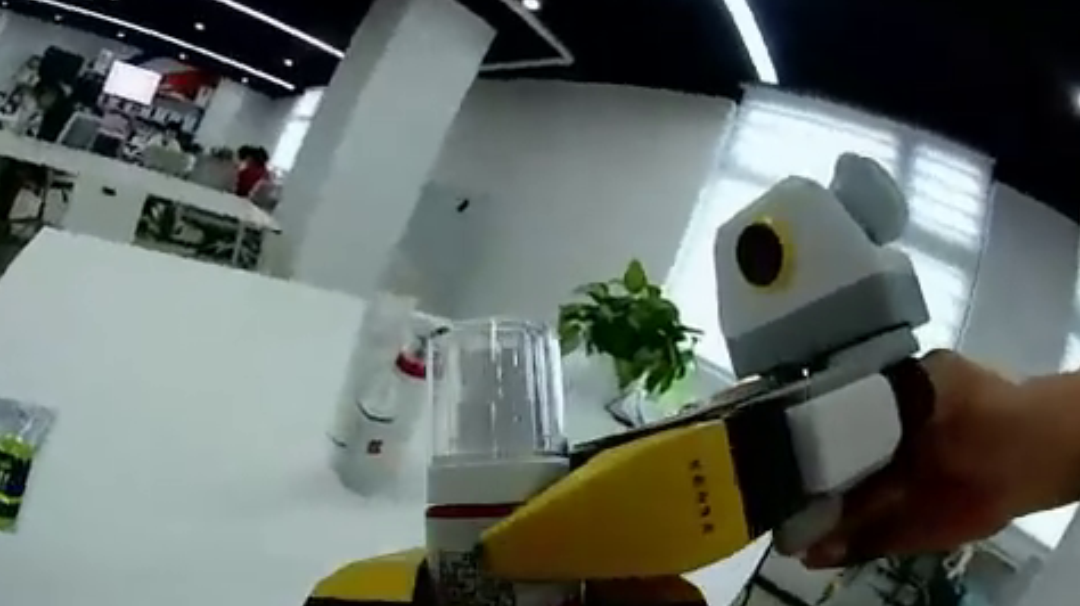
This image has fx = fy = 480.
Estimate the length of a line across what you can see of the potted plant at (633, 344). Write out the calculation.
True size: about 39.3 cm
Edges: (582, 285), (670, 387)
Size in the image = sqrt((670 - 582)^2 + (387 - 285)^2) = 135 px
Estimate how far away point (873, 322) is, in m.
0.119
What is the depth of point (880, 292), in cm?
11.6
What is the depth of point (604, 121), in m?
3.075
